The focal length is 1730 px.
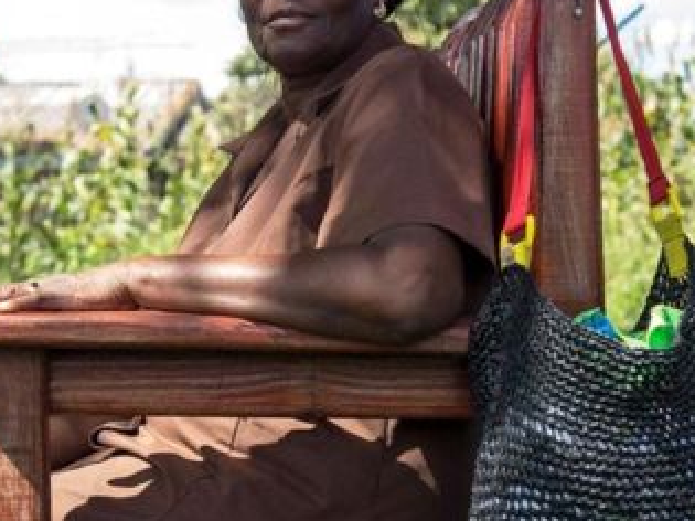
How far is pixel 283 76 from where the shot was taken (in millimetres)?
2438

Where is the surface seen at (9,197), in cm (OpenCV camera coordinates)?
(-215, -40, 1094)

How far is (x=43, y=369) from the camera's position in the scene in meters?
1.95

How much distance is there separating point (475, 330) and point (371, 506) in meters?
0.29

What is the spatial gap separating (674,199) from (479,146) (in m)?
0.25

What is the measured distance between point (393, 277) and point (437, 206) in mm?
123

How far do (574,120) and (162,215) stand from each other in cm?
926

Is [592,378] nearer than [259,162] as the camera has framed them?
Yes

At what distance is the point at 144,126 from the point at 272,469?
31.8 feet

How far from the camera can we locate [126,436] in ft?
7.72

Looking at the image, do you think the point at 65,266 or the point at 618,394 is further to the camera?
the point at 65,266

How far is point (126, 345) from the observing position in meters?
1.95

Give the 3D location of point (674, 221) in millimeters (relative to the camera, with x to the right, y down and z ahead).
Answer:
(404, -48, 2158)

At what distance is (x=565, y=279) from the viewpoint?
6.88 ft

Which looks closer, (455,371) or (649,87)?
(455,371)

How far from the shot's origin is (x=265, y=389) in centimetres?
199

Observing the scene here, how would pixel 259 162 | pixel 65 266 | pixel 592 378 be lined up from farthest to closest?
pixel 65 266 → pixel 259 162 → pixel 592 378

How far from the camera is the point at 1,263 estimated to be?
10.9 metres

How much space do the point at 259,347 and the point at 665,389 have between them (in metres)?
0.45

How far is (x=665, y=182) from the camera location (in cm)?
215

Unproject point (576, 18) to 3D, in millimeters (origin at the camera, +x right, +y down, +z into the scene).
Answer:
(274, -289, 2077)

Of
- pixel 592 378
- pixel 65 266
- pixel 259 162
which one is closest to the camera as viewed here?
pixel 592 378

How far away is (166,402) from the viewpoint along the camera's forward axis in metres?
1.98
